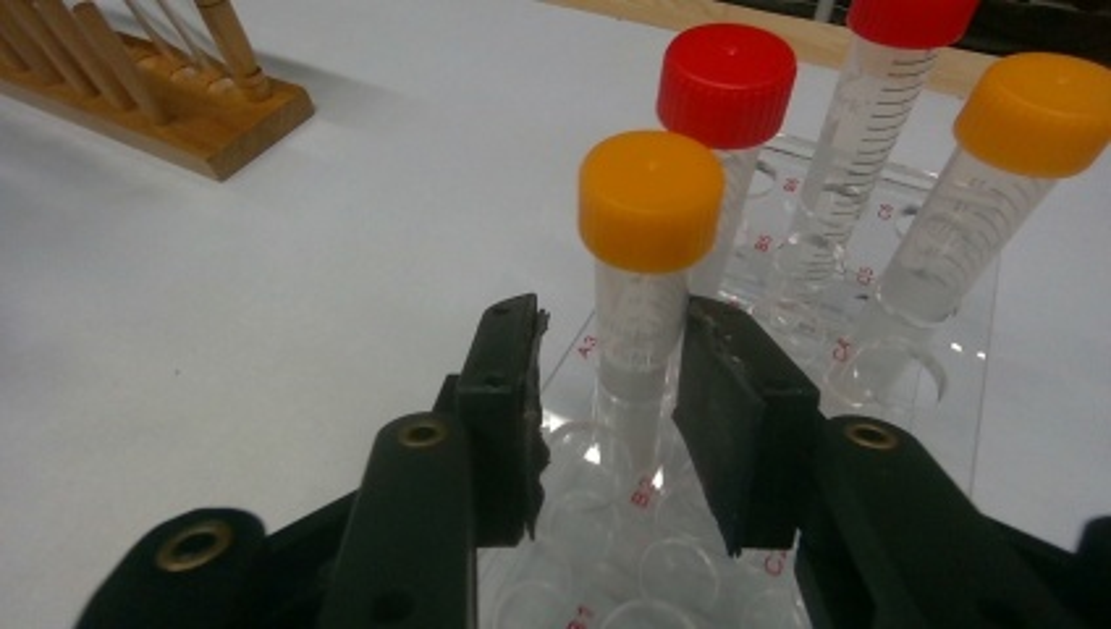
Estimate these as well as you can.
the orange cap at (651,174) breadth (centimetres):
1.9
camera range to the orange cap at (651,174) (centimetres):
7.9
